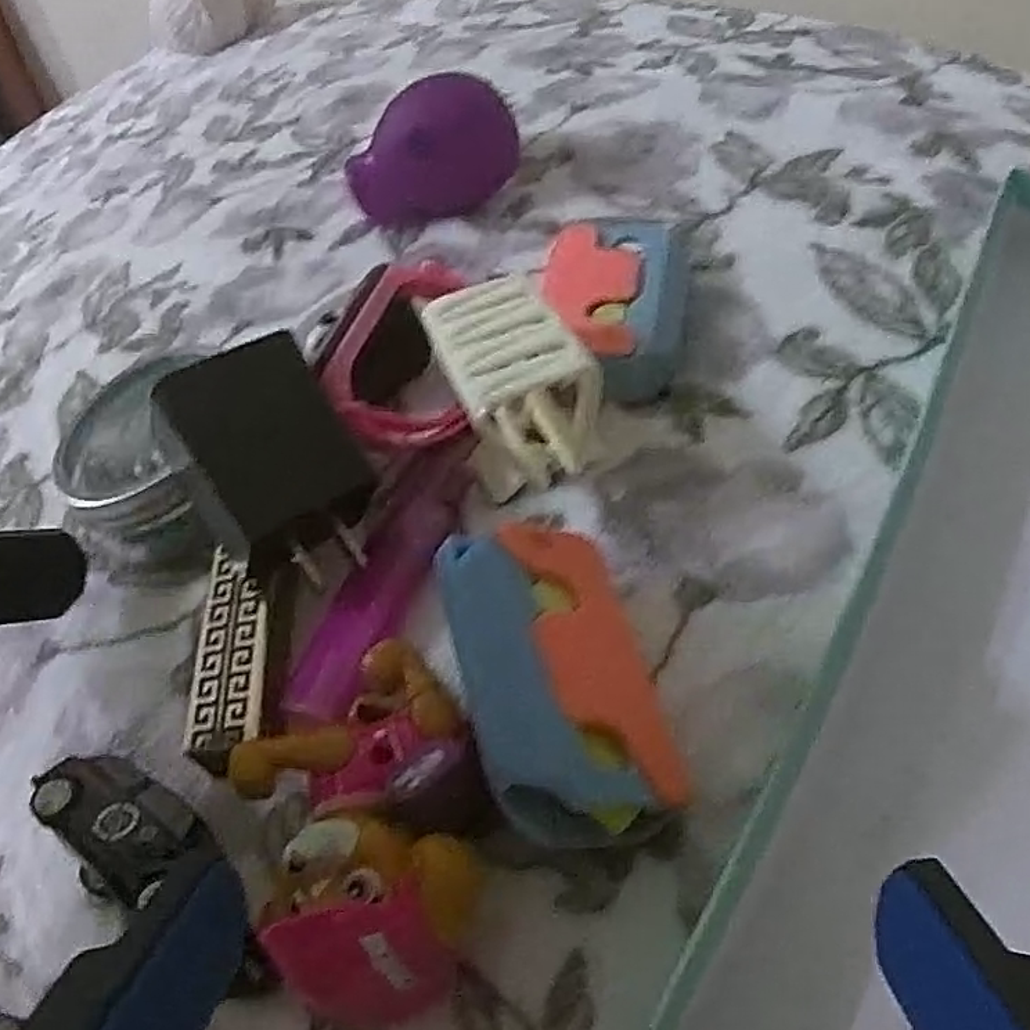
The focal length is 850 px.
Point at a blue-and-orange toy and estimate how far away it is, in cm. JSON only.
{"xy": [557, 692], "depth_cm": 15.8}
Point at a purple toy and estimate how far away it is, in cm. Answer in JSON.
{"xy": [442, 154], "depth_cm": 28.5}
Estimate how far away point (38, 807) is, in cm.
16.3
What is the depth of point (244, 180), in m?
0.39
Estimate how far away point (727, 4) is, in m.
0.44
